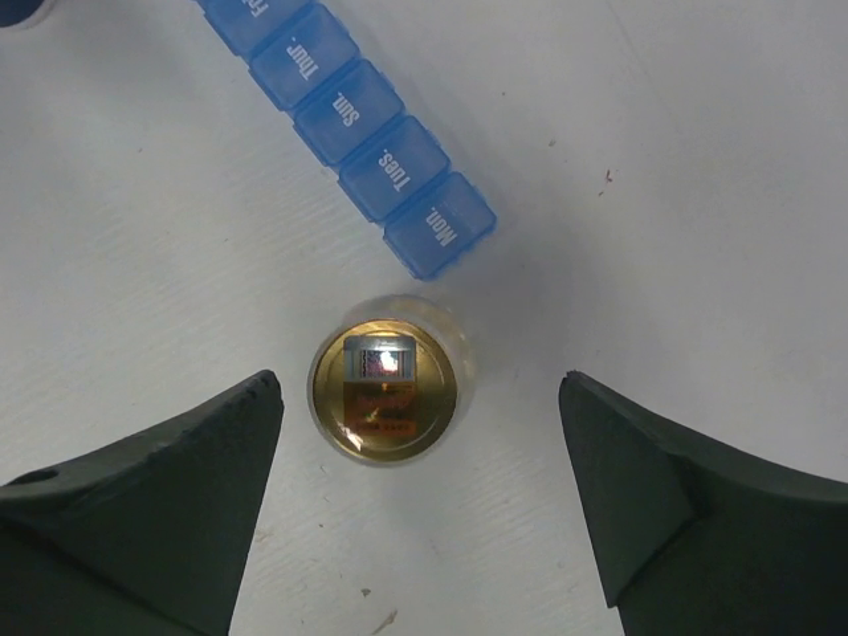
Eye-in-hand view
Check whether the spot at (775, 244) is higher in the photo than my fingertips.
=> Yes
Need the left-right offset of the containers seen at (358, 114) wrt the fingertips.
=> Left by 1.0 inches
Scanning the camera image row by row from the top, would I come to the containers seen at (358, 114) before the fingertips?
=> Yes
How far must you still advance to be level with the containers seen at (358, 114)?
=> Approximately 4.2 inches
